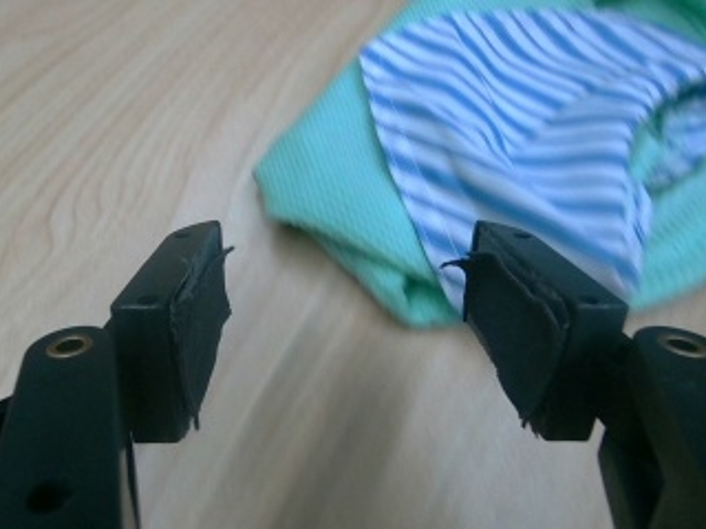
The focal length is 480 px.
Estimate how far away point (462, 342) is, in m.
0.134
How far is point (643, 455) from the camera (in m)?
0.063
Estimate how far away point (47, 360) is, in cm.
6.9
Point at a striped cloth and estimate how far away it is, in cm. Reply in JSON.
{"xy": [519, 95], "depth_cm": 16.2}
